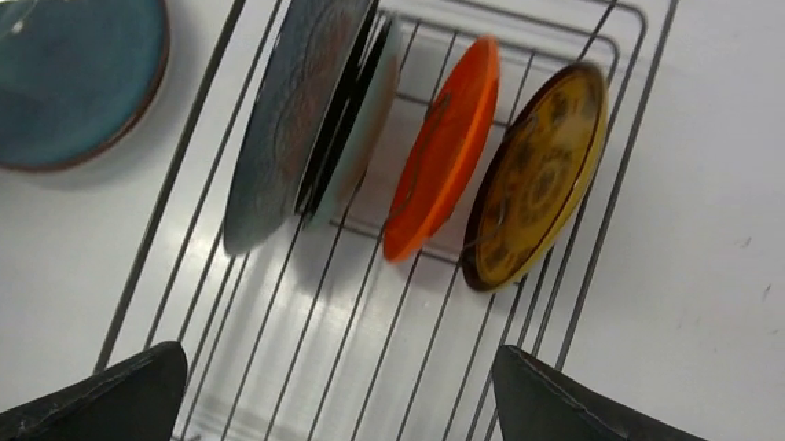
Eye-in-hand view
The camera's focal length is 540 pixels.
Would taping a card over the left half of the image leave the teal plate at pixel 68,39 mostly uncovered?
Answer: no
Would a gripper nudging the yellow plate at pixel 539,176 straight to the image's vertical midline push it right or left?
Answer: left
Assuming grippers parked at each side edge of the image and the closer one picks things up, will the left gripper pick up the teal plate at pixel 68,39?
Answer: yes
